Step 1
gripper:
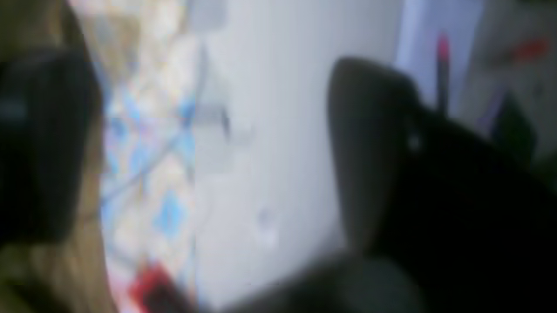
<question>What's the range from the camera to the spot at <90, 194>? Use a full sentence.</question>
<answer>The spot at <90, 194> lies at roughly 29.5 centimeters from the camera.</answer>
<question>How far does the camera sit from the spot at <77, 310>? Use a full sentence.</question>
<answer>The estimated depth of the spot at <77, 310> from the camera is 31.8 centimeters.</answer>
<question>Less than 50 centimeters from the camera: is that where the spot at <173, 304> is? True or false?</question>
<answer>true</answer>
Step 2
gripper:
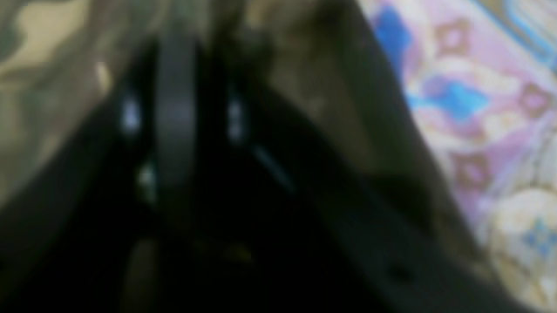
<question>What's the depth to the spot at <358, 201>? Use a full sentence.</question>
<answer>The spot at <358, 201> is at a depth of 7.6 centimeters.</answer>
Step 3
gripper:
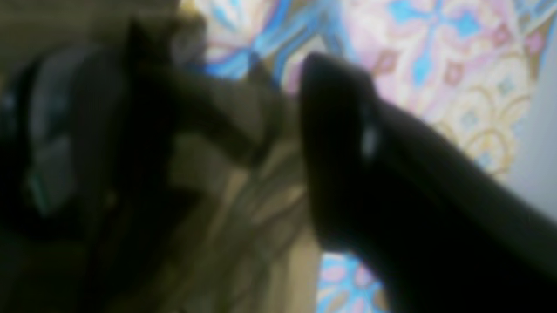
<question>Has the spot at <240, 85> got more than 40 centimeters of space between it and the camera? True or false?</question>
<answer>false</answer>
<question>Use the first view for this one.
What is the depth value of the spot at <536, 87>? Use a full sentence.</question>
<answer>The z-distance from the camera to the spot at <536, 87> is 66.6 centimeters.</answer>
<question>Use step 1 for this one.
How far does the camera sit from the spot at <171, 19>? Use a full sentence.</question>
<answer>Seen from the camera, the spot at <171, 19> lies at a depth of 29.6 centimeters.</answer>
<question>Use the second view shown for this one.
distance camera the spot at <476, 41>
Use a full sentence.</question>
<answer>Looking through the camera, the spot at <476, 41> is about 16.9 centimeters away.</answer>
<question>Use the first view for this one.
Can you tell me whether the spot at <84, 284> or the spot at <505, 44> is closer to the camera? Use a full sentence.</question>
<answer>In the depth comparison of the spot at <84, 284> and the spot at <505, 44>, the closer one is the spot at <84, 284>.</answer>
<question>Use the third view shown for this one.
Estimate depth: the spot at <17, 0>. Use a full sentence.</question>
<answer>The image puts the spot at <17, 0> at a depth of 12.3 centimeters.</answer>
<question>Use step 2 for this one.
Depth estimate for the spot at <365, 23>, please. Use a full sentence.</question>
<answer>From the lens, the spot at <365, 23> is about 15.3 centimeters away.</answer>
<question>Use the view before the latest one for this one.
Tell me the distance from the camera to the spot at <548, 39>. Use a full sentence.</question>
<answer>The estimated depth of the spot at <548, 39> from the camera is 17.5 centimeters.</answer>
